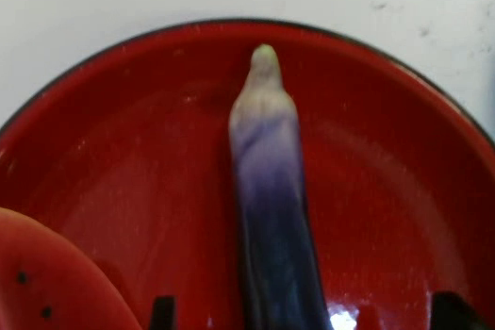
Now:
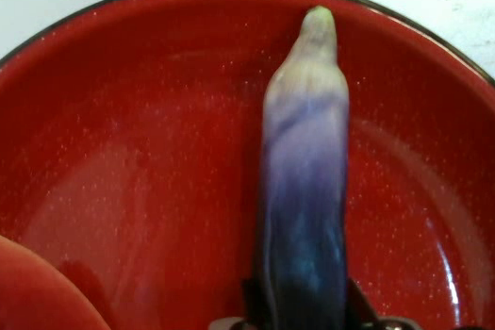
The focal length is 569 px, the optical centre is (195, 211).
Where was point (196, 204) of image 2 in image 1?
[206, 207]
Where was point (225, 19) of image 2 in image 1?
[232, 52]
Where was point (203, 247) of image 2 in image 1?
[210, 244]
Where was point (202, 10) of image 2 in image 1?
[212, 45]
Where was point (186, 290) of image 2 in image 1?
[195, 280]
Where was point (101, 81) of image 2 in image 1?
[127, 103]
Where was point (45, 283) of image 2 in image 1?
[77, 265]
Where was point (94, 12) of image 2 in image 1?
[123, 47]
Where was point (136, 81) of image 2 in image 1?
[157, 103]
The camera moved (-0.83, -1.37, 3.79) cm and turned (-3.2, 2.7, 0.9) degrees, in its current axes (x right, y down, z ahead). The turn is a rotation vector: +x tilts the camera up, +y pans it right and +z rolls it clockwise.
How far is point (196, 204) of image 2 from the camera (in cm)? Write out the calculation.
Match in image 1: (206, 207)
Lens distortion: small
With the camera's turn undone = (206, 207) rotated by (3.2, -2.7, -0.9) degrees = (179, 175)
Disparity in y = 175 − 204 = -29 px
Pixels from centre = 175 − 211 = -36 px
Depth = (focal length × move down − pixels from centre × move ahead) / disparity = (569 × (-1.37) − (-36) × 3.79) / (-29) = (-779.53 − (-136.44)) / (-29) = -643.09 / (-29) = 22.2 cm
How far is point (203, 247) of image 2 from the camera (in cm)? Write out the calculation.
Match in image 1: (210, 244)
Lens distortion: small
With the camera's turn undone = (210, 244) rotated by (3.2, -2.7, -0.9) degrees = (183, 212)
Disparity in y = 212 − 247 = -35 px
Pixels from centre = 212 − 211 = 1 px
Depth = (focal length × move down − pixels from centre × move ahead) / disparity = (569 × (-1.37) − 1 × 3.79) / (-35) = (-779.53 − 3.79) / (-35) = -783.32 / (-35) = 22.4 cm
